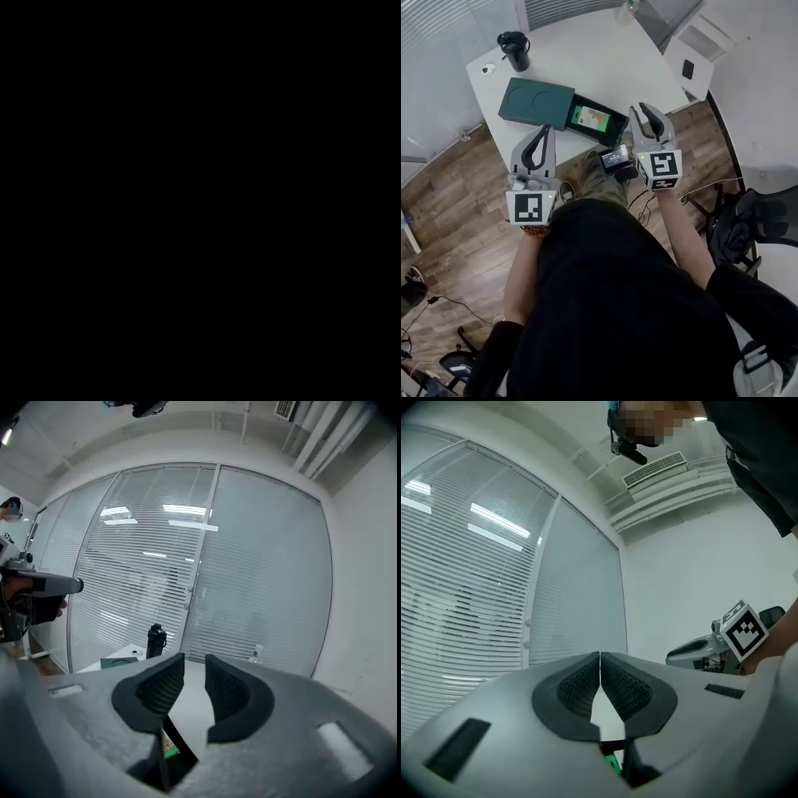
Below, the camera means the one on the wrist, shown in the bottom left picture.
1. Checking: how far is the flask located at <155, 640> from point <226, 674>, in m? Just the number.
0.476
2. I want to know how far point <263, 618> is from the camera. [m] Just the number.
0.681
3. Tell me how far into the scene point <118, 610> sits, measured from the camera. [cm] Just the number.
72.3
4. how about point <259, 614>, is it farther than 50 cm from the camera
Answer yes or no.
Yes.
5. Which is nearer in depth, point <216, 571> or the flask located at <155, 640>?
flask located at <155, 640>
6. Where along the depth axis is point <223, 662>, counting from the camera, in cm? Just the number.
9.1
